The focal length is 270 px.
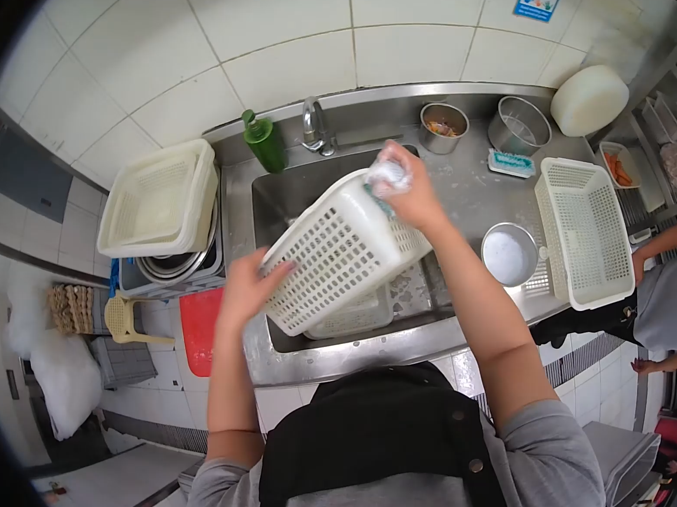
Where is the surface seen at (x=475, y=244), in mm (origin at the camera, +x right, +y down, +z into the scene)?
(363, -24, 647)

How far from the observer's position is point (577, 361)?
1.203m

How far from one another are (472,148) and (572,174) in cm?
35.1

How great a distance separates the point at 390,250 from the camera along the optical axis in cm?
33.9

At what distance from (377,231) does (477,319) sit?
0.187 metres

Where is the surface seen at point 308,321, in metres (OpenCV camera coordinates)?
(-0.050, 0.110, 0.426)

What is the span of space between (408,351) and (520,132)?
74.3cm

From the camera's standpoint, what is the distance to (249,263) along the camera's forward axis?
0.379 m

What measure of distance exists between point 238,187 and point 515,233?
2.628 ft

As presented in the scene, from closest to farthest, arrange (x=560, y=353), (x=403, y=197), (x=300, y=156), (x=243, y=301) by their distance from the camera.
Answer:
(x=403, y=197) < (x=243, y=301) < (x=300, y=156) < (x=560, y=353)

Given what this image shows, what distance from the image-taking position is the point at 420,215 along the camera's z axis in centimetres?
32.5

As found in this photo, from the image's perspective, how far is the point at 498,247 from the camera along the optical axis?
0.575 metres

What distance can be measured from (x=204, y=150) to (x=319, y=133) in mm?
311

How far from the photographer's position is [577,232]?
0.594 metres

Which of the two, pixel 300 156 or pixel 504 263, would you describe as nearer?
pixel 504 263

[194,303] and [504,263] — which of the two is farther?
[194,303]

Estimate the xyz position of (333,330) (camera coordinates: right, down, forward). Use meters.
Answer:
(-0.022, 0.270, 0.919)

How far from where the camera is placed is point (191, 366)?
94.7 centimetres

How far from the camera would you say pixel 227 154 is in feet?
2.555

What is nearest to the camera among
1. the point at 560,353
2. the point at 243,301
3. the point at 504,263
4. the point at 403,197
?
the point at 403,197

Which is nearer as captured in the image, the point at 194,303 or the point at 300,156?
the point at 300,156

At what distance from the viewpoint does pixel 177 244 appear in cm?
52.1

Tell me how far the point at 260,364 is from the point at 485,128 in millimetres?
1019
